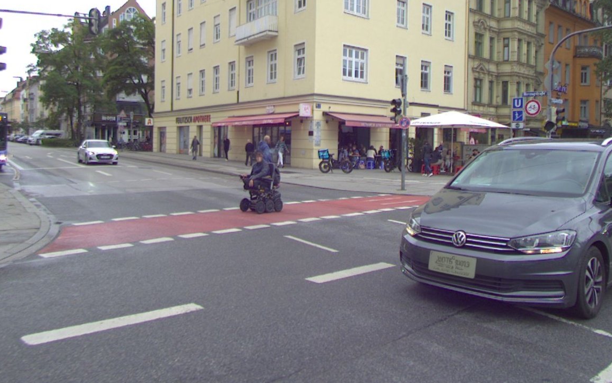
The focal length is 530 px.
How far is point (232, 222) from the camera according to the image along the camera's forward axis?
9.88 m

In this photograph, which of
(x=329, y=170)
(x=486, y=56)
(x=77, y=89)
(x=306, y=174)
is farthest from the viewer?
(x=77, y=89)

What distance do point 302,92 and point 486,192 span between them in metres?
24.1

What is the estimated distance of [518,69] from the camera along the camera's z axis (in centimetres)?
4141

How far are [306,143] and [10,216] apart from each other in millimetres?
20054

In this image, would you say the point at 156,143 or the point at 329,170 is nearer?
the point at 329,170

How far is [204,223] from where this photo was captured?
9602 millimetres

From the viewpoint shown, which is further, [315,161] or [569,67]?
[569,67]

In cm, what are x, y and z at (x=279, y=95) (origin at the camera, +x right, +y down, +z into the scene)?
(-158, -549, 3098)

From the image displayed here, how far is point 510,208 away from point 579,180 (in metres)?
1.75

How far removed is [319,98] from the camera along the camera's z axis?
91.9 feet

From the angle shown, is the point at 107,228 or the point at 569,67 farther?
the point at 569,67

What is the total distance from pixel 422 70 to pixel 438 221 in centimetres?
3111

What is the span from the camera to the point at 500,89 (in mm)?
42397

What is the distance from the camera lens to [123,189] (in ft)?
52.3

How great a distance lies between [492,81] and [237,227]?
37.7 metres

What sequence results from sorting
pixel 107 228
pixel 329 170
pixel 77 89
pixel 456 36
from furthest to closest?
pixel 77 89 → pixel 456 36 → pixel 329 170 → pixel 107 228

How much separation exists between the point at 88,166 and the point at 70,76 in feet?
139

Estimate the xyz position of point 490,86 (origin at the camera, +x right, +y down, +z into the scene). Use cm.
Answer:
(1412, -782, 4132)

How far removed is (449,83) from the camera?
123 ft

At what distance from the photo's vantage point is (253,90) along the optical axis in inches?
1326

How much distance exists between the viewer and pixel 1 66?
863 centimetres

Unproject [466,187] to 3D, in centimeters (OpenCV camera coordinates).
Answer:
(176, -5, 600)
